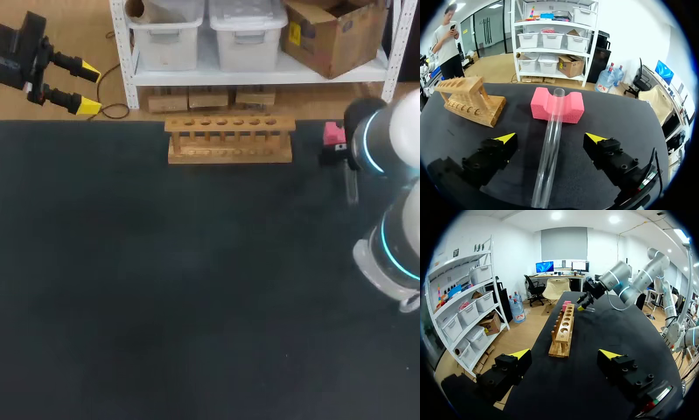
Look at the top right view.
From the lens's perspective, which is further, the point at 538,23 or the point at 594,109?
the point at 538,23

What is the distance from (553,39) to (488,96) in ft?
3.79

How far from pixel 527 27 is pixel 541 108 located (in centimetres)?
178.8

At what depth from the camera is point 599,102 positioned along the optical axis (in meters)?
0.20

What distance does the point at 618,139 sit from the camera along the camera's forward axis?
13.6 centimetres

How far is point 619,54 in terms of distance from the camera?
1.40 m

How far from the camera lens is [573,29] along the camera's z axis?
1.06 m

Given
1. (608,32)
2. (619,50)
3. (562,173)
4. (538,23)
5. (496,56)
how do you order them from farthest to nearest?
(496,56) > (619,50) > (608,32) > (538,23) > (562,173)

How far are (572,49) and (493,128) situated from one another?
4.186 ft

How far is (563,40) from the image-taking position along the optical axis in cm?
114.7

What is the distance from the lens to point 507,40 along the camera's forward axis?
2.42 metres

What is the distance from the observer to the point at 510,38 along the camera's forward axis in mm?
2396

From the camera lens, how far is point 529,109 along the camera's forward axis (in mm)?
175

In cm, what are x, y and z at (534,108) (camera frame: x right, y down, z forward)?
(-3.0, 1.0, 14.2)

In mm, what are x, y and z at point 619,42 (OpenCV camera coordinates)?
(1337, -1198, 1191)

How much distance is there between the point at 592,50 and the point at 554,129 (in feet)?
4.38

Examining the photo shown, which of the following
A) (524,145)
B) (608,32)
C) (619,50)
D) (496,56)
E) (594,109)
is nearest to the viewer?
(524,145)

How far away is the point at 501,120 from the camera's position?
0.15m

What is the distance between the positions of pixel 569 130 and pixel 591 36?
1.76m

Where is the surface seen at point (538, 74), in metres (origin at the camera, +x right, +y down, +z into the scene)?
(-0.241, -0.442, 1.418)

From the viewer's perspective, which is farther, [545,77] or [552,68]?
[545,77]

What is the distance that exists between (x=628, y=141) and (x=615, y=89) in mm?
1880

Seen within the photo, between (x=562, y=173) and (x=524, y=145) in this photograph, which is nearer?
(x=562, y=173)
